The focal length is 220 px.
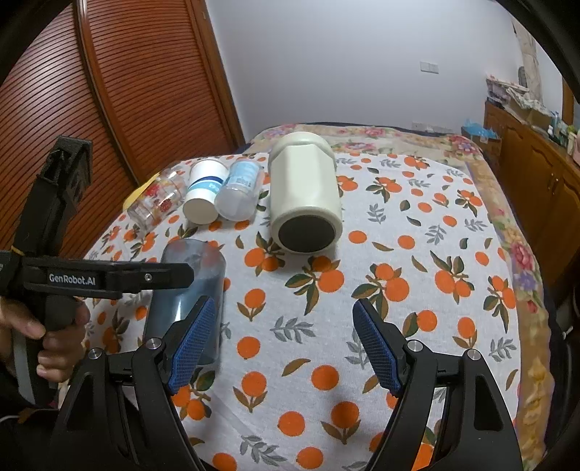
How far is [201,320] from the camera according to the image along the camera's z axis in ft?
0.307

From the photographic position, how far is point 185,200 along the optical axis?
28.1 cm

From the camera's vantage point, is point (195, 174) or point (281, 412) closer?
point (281, 412)

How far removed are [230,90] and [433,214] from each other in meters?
2.515

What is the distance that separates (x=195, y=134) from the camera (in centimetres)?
105.9

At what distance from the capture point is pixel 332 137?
114.6cm

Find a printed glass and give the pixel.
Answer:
(156, 203)

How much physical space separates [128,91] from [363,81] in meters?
1.840

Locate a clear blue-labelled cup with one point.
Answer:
(239, 192)

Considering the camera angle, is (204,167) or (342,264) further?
(204,167)

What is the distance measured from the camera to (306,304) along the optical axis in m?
0.197

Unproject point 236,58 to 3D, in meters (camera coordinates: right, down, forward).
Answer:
(-0.491, -1.881, 1.701)

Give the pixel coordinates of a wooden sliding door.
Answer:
(109, 90)

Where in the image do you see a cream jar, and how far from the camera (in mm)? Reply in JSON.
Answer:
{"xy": [305, 195], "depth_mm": 195}

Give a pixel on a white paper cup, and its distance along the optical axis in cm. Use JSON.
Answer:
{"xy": [204, 192], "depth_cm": 28.2}

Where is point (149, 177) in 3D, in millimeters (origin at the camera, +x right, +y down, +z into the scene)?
(-607, -284, 845)

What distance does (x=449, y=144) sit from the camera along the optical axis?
35.46 inches

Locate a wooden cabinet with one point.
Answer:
(536, 152)

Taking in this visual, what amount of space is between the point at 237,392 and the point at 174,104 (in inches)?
47.15

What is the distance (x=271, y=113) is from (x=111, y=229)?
2197mm

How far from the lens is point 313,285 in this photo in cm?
21.0

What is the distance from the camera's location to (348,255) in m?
0.227

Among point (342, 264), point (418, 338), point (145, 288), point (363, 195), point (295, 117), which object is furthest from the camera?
point (295, 117)
